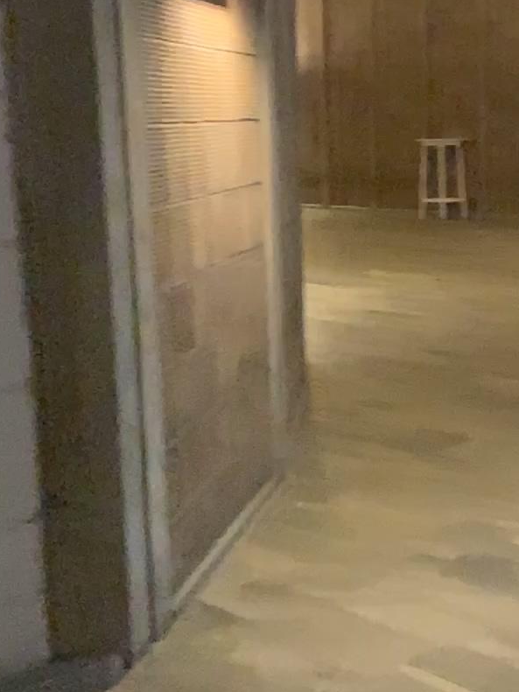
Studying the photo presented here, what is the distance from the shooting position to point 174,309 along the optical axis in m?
4.57

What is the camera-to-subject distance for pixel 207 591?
4667 mm

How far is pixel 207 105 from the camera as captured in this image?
479 centimetres

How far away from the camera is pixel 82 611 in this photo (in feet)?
13.4

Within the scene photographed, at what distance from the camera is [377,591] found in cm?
459

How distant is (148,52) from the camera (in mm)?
4348

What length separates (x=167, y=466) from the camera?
4.51 meters

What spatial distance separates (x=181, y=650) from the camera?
13.8ft
